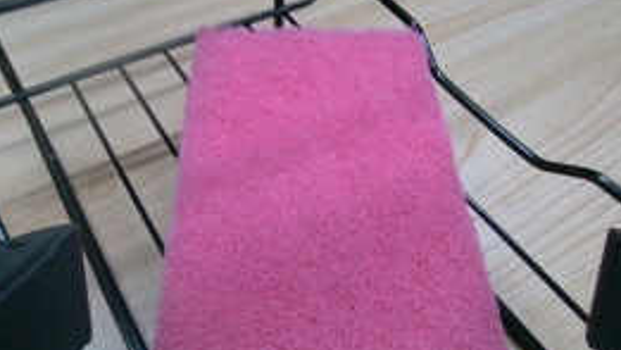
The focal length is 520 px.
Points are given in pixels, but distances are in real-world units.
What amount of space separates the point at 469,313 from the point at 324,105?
6.4cm

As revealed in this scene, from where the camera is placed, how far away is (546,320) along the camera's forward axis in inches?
6.82

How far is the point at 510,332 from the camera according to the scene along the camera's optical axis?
0.553 feet

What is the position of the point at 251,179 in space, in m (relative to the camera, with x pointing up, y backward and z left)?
(-0.001, -0.121, 0.014)

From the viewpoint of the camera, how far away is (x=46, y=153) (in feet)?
0.633

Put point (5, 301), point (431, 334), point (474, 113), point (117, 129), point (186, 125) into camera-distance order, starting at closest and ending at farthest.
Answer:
1. point (5, 301)
2. point (431, 334)
3. point (186, 125)
4. point (474, 113)
5. point (117, 129)

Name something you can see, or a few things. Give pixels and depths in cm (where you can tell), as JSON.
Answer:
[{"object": "pink sponge", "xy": [324, 225], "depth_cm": 11.4}, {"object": "black wire rack", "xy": [546, 167]}]

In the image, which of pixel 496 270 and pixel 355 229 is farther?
pixel 496 270

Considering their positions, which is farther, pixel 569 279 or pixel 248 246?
pixel 569 279

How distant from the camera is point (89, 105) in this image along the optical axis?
0.224 metres

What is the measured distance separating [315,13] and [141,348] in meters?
0.192

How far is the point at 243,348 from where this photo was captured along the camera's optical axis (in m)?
0.095

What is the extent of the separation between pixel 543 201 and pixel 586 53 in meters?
0.106

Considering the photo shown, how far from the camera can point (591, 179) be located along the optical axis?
138mm

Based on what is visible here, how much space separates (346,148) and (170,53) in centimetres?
15.0

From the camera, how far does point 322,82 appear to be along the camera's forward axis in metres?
0.144

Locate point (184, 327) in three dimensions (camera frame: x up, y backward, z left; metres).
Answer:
(-0.029, -0.096, 0.024)

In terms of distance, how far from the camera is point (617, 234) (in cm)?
8.7
